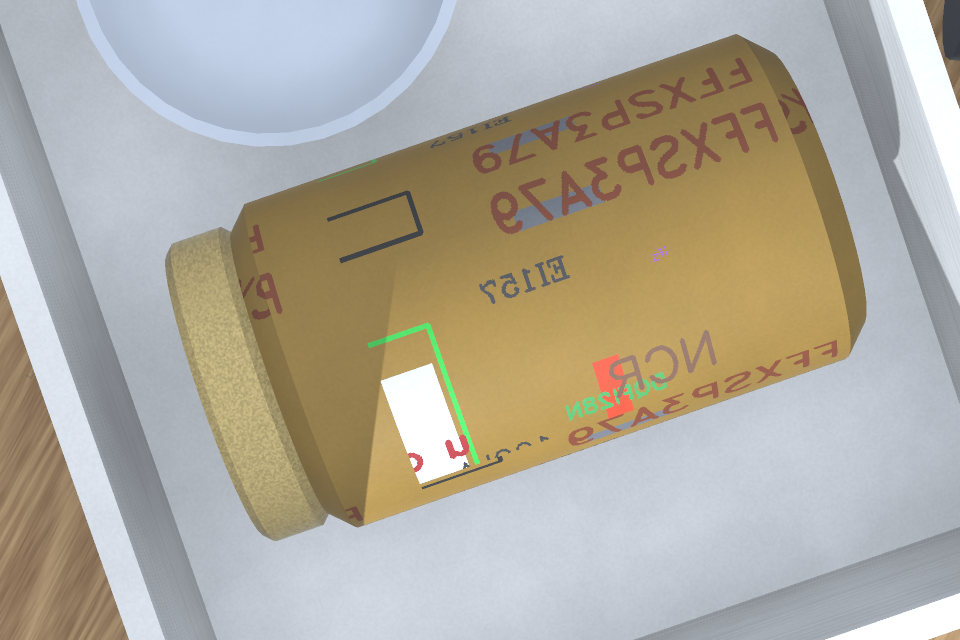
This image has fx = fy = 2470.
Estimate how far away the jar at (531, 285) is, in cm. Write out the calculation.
True size ≈ 14.0 cm
Endpoints: (201, 400), (835, 180)
Size in pixels = √((835 - 201)² + (400 - 180)²) = 671 px
Depth = focal length × true size / size in pixels = 2470 × 14.0 / 671 = 51.5 cm
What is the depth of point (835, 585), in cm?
57.1
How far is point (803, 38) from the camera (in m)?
0.58
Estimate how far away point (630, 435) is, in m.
0.59
